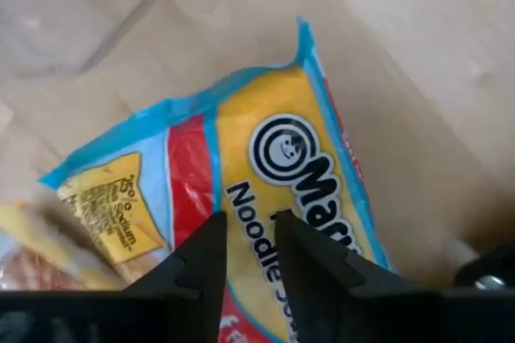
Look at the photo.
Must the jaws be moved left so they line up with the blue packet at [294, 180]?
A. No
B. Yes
A
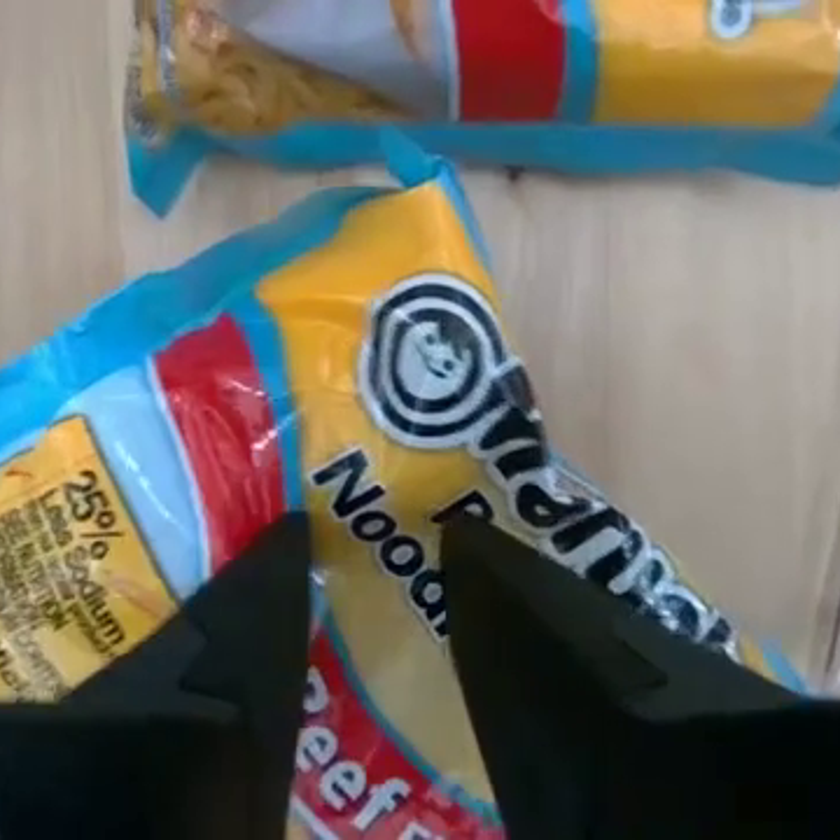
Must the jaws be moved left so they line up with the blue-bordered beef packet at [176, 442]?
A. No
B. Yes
B
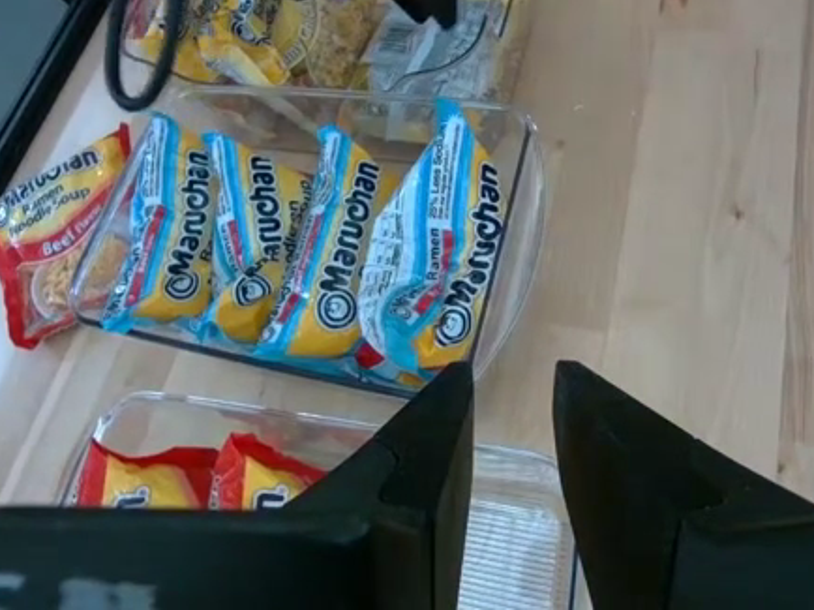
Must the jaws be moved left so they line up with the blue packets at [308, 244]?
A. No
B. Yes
B
